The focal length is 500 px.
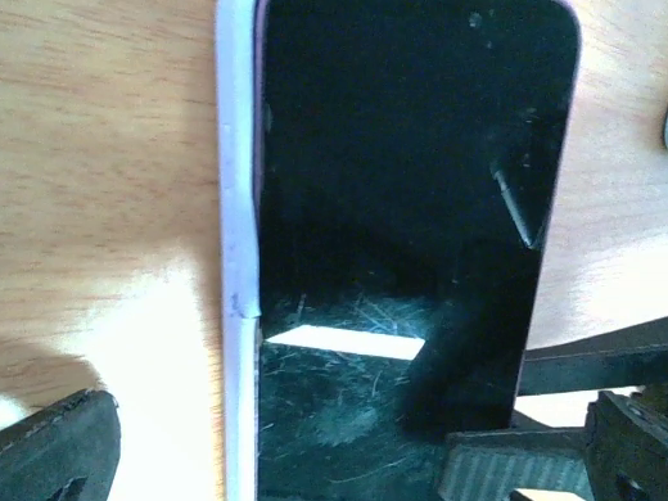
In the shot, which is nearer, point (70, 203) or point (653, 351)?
point (70, 203)

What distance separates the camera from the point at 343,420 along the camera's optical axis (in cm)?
11.6

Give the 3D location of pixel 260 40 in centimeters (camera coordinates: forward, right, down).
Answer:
(8.4, -1.2, -3.5)

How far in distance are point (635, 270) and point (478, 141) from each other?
0.176m

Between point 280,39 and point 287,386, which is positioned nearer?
point 280,39

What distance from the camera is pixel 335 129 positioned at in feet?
0.304

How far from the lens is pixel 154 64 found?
0.088m

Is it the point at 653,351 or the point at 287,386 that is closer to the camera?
the point at 287,386

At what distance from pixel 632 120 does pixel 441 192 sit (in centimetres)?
13.6

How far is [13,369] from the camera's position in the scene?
88 mm

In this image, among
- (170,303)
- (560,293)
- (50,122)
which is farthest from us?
(560,293)

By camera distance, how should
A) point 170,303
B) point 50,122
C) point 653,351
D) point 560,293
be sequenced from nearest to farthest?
point 50,122 < point 170,303 < point 653,351 < point 560,293

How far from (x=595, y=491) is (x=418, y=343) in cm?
4.3

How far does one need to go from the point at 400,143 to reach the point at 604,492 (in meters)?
0.072

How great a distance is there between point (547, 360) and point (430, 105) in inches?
3.33

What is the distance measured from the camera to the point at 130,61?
0.279 feet

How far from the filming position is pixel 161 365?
10.5 centimetres

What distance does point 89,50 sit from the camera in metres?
0.081

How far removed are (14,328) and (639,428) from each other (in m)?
0.103

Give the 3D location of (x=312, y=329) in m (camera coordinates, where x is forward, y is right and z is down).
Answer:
(0.105, -0.004, 0.016)

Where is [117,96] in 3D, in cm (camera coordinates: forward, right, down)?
(8.6, -3.7, -2.6)

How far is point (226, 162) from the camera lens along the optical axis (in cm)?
9.0

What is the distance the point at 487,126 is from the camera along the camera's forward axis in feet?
0.329
